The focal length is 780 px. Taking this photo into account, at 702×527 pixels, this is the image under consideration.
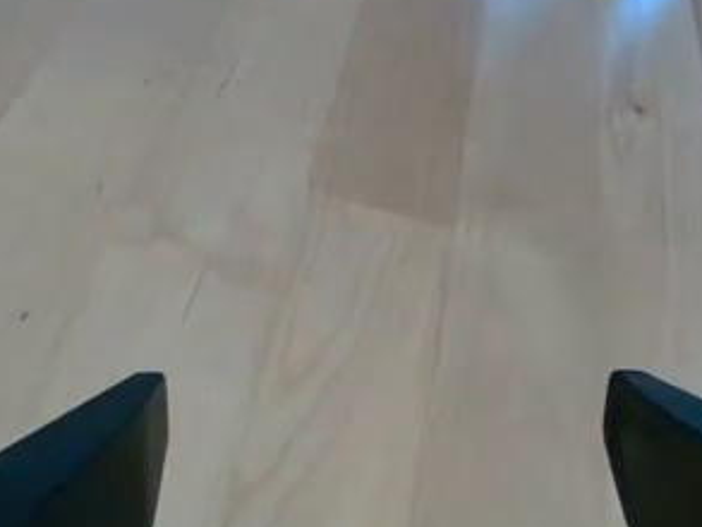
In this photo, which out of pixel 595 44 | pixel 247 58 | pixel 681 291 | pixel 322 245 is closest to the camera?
pixel 322 245

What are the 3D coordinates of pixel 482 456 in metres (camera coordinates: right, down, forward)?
(0.032, 0.048, 0.195)

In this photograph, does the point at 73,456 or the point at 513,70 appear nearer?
the point at 73,456

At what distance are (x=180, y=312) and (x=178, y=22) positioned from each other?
12.0cm

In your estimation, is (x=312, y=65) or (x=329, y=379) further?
(x=312, y=65)

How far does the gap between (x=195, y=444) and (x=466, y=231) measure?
10.7cm

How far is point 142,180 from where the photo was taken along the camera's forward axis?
22.3 cm

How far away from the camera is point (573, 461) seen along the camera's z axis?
0.200 m

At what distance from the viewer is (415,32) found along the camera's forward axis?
0.972 feet

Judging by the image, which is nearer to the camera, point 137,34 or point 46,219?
point 46,219

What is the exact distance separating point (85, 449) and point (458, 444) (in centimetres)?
13.2

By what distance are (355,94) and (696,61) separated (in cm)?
15.4

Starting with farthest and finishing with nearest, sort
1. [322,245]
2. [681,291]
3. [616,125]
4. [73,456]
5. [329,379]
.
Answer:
1. [616,125]
2. [681,291]
3. [322,245]
4. [329,379]
5. [73,456]

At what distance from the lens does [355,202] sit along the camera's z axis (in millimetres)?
237

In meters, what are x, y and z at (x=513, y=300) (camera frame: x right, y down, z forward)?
(0.046, 0.011, 0.227)

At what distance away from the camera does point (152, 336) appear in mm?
194

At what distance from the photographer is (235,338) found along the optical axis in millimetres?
199

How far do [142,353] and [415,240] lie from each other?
88 millimetres

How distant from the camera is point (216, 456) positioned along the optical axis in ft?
0.588

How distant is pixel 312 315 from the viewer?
0.209 m

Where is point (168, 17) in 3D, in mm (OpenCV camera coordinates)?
(-64, -86, 270)

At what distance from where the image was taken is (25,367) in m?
0.181

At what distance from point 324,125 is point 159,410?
0.543 ft
